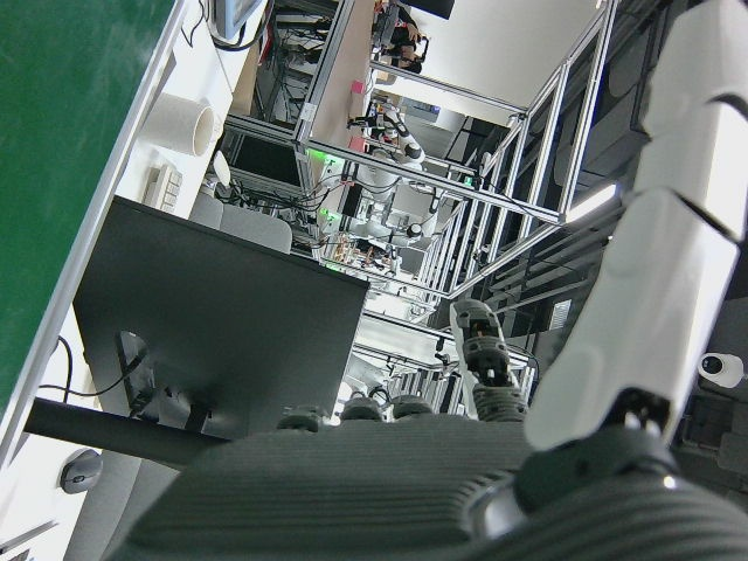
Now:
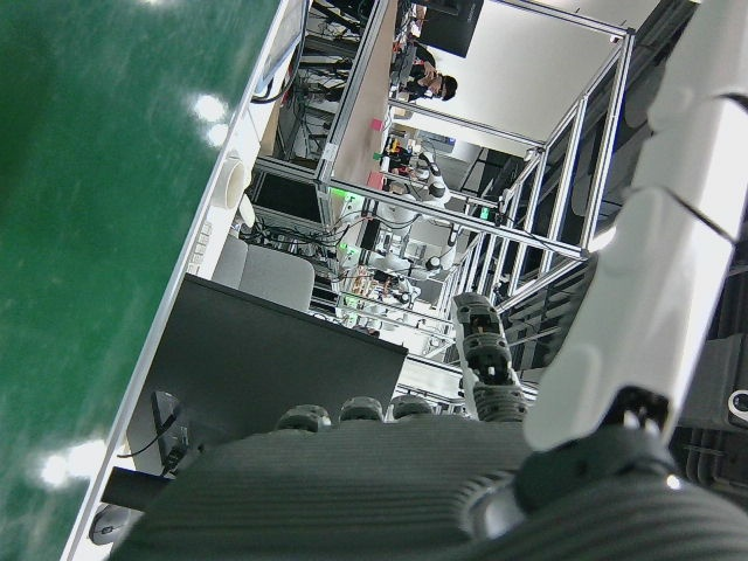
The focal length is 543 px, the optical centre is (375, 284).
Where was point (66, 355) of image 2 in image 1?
out of view
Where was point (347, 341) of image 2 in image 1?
[312, 276]
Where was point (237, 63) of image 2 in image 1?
out of view
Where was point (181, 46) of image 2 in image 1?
out of view
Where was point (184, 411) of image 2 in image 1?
[149, 354]
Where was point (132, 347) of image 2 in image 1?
[65, 234]
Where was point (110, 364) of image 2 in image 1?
[38, 244]
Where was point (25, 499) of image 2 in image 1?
out of view
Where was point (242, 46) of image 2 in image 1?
out of view
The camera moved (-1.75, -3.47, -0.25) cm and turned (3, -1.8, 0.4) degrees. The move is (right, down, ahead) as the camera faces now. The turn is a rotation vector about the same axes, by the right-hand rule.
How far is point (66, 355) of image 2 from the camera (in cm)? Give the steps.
Same point in image 1: out of view, so can't triangulate
Depth by eye ~ 17.8 cm
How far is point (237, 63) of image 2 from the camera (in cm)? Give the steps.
Same point in image 1: out of view, so can't triangulate
Depth by eye ~ 25.2 cm
